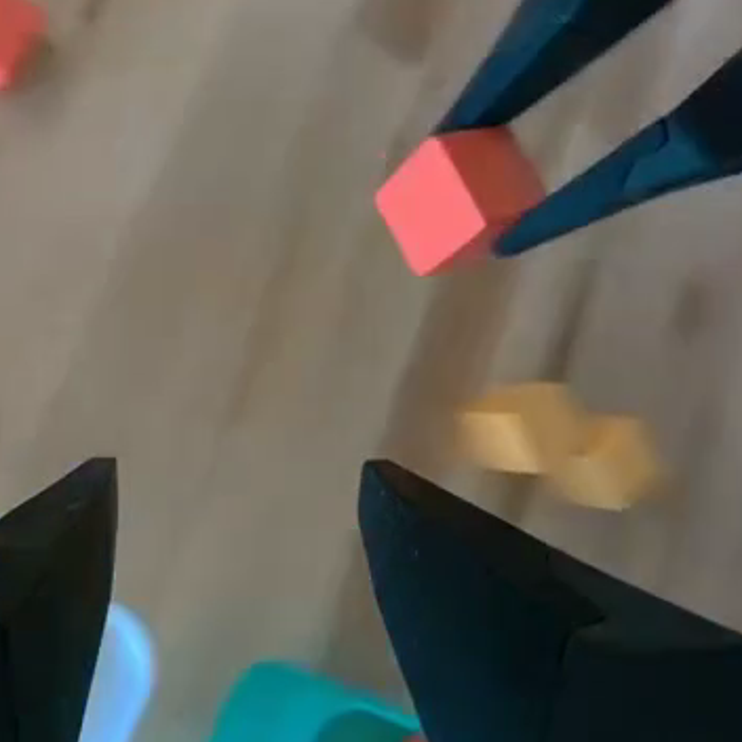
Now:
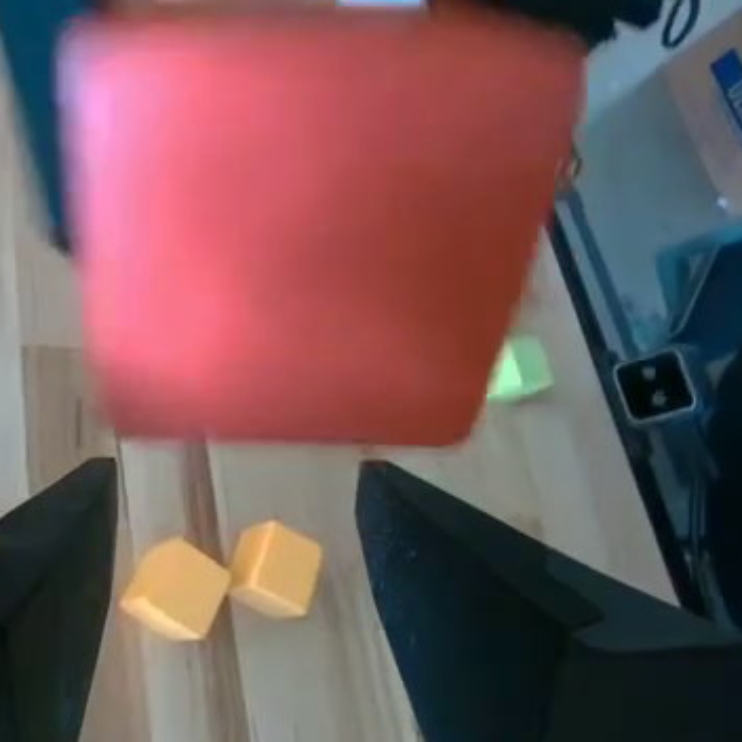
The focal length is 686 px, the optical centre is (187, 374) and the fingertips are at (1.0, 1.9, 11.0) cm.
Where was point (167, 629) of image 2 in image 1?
[509, 453]
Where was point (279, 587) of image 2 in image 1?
[615, 474]
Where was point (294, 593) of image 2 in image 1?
[622, 487]
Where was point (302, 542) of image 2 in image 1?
[640, 451]
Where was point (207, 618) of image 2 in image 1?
[551, 463]
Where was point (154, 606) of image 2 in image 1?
[511, 427]
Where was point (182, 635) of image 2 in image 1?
[517, 466]
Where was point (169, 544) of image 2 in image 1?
[543, 385]
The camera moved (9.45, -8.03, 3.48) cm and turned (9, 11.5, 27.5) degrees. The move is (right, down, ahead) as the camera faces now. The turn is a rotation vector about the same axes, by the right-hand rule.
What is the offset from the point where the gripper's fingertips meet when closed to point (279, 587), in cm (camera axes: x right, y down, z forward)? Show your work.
Match in image 1: (615, 474)
Lens distortion: small
Corrected for the turn = (615, 474) rotated by (-9, -11.5, -27.5) degrees = (473, 405)
Parallax in x = 473 - 279 = 194 px
Pixels from centre = 473 - 187 = 286 px
Depth = (focal length * move right - pixels from centre * move ahead) / parallax = (686 * 9.45 - 286 * 3.48) / 194 = (6482.7 - 995.28) / 194 = 5487.42 / 194 = 28.3 cm
Right of the camera = (x - centre x) * depth / focal length = (279 - 187) * 28.3 / 686 = 3.8 cm
Down from the camera = (y - centre y) * depth / focal length = (587 - 374) * 28.3 / 686 = 8.8 cm
From the fingertips = (right, down, depth) - fingertips = (3.8, 8.8, 28.3) - (1.0, 1.9, 11.0) = (2.8, 6.9, 17.3) cm
Between the fingers? no
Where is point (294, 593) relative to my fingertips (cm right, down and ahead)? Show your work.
Match in image 1: (622, 487)
Lens distortion: small
Corrected for the turn = (622, 487) rotated by (-9, -11.5, -27.5) degrees = (484, 412)
Parallax in x = 484 - 294 = 190 px
Pixels from centre = 484 - 187 = 297 px
Depth = (focal length * move right - pixels from centre * move ahead) / parallax = (686 * 9.45 - 297 * 3.48) / 190 = (6482.7 - 1033.56) / 190 = 5449.14 / 190 = 28.7 cm
Right of the camera = (x - centre x) * depth / focal length = (294 - 187) * 28.7 / 686 = 4.5 cm
Down from the camera = (y - centre y) * depth / focal length = (593 - 374) * 28.7 / 686 = 9.2 cm
From the fingertips = (right, down, depth) - fingertips = (4.5, 9.2, 28.7) - (1.0, 1.9, 11.0) = (3.5, 7.3, 17.7) cm
Between the fingers? no
